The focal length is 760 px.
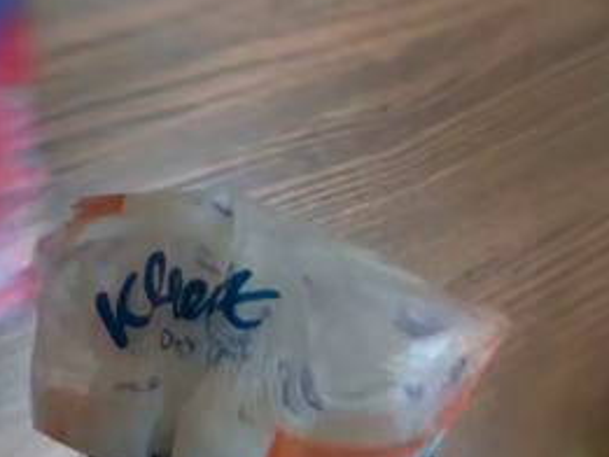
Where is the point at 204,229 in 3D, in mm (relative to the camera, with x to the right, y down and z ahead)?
(-10, 0, 73)

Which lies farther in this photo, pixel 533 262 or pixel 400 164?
pixel 533 262

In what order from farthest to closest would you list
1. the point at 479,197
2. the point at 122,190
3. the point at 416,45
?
the point at 479,197 → the point at 416,45 → the point at 122,190

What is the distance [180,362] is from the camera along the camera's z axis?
7.0cm

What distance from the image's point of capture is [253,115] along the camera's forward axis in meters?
0.280

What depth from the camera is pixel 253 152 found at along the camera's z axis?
286 millimetres

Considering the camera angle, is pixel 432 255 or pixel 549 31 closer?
pixel 549 31

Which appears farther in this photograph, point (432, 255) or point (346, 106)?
point (432, 255)

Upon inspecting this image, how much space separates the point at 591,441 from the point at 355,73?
0.257 m

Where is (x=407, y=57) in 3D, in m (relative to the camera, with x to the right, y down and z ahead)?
(0.039, -0.067, 0.294)

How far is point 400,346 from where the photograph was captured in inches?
2.88

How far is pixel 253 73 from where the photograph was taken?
0.273 meters

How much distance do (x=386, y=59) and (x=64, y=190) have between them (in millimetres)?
130

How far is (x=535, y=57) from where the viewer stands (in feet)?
1.035

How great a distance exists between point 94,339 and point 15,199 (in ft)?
0.472

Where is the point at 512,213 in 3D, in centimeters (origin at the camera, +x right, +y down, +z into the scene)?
(9.1, -0.7, 34.4)

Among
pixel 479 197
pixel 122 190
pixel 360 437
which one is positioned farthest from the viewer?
pixel 479 197

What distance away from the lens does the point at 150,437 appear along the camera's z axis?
0.068m

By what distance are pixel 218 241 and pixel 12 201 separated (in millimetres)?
149

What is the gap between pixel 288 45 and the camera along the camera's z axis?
27.4 centimetres

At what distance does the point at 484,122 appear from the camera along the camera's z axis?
319 millimetres

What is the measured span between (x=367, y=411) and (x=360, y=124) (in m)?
0.238
